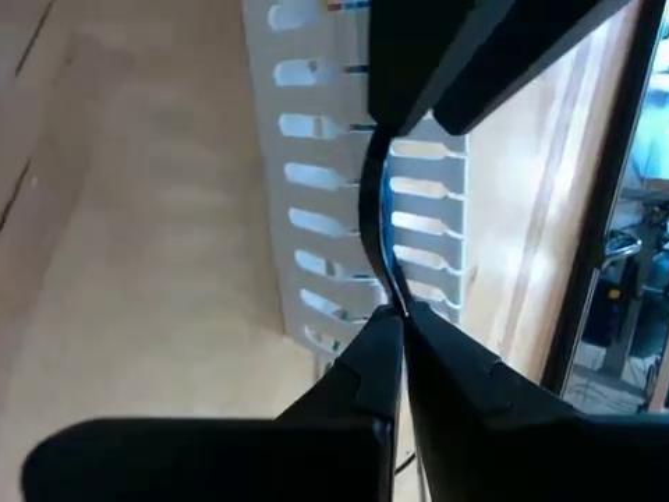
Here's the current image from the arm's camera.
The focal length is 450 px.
Query: So how far away from us is the spot at 84,262 in this picture (centimetres)? Return JSON.
Result: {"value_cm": 10.4}
Query: Depth check: which is nearer the camera, the spot at 626,356 or the spot at 50,127? Return JSON.
Result: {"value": "spot at 50,127"}
Query: Note to self: check how much farther the spot at 615,158 is from the camera than the spot at 49,414. In centimetres, please. Return JSON.
Result: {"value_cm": 30.5}
Query: Where along the depth axis is the spot at 152,392, counting from the camera (centimetres)? Return JSON.
Result: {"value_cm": 12.5}
Query: Give the depth of the spot at 340,260 relative to the camera. In centimetres, please. Return JSON.
Result: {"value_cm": 13.4}
Query: I want to know how far the spot at 84,262 is from the spot at 626,356. In centimetres, please. Return JSON.
Result: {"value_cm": 265.7}
